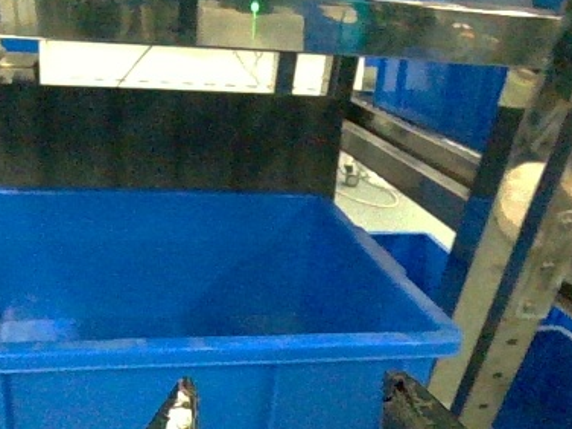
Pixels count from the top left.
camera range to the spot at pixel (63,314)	71.3 centimetres
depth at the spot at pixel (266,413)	44.3 centimetres
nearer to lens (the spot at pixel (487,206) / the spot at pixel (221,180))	the spot at pixel (487,206)
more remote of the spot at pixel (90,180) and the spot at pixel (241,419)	the spot at pixel (90,180)
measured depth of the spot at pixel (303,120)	74.2 centimetres
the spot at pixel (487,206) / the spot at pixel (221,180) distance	31.6 centimetres
